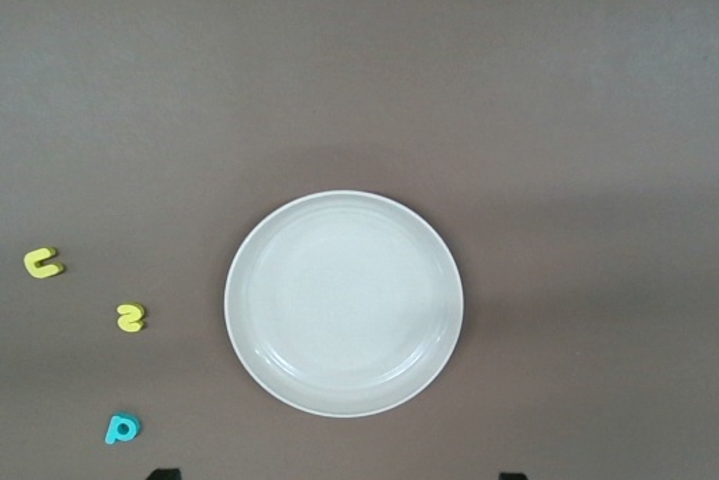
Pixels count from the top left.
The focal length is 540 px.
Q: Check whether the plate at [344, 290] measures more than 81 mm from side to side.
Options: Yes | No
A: Yes
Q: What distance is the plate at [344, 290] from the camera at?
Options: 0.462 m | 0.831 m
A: 0.462 m
